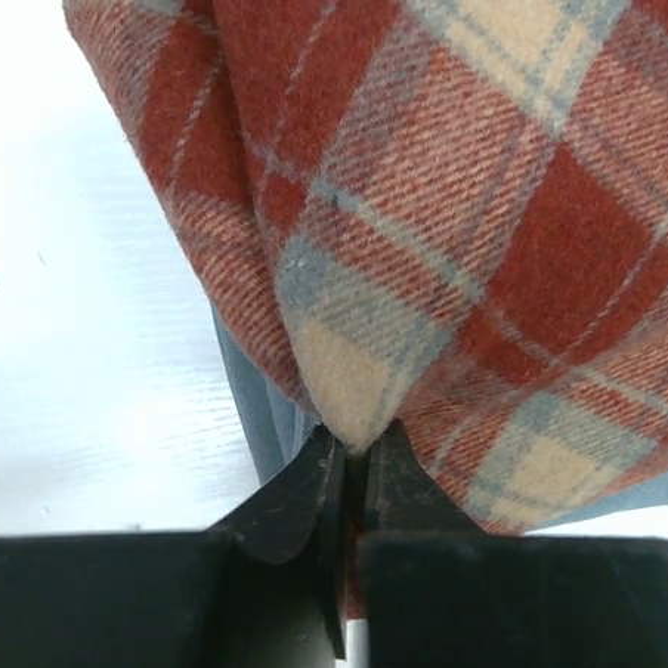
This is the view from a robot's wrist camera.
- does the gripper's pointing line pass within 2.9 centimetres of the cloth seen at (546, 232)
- No
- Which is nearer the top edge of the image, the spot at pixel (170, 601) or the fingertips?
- The fingertips
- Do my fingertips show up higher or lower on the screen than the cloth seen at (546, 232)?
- Lower
